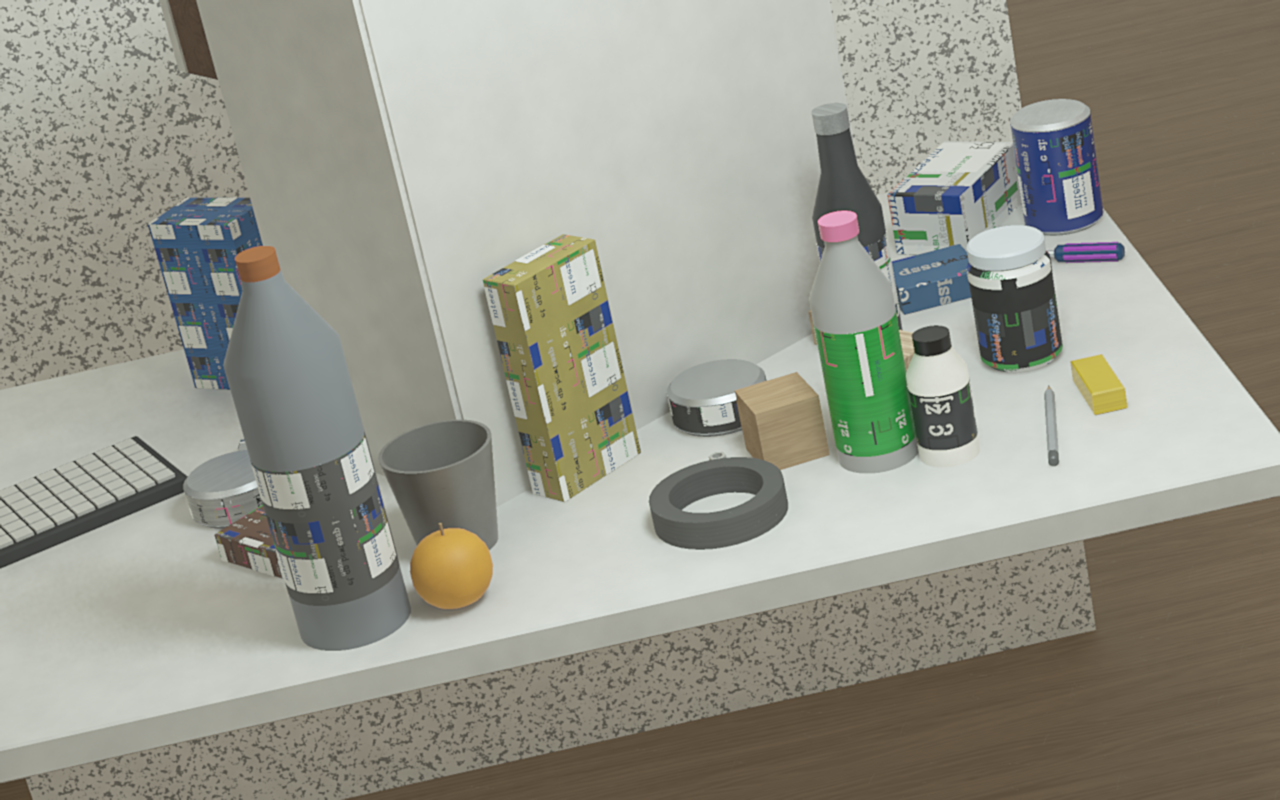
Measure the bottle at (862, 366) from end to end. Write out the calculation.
Actual size: about 21.2 cm
Edge pixels: (836, 212), (881, 471)
Apparent size = sqrt((881 - 836)^2 + (471 - 212)^2) = 263 px
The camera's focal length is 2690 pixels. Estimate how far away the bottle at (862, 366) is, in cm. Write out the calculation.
Distance = focal length * actual size / apparent size = 2690 * 21.2 / 263 = 216.8 cm
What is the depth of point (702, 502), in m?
2.151
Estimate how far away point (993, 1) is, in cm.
285.8
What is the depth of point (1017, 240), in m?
2.229
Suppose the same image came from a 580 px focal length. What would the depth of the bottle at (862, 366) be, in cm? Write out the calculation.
Distance = focal length * actual size / apparent size = 580 * 21.2 / 263 = 46.8 cm
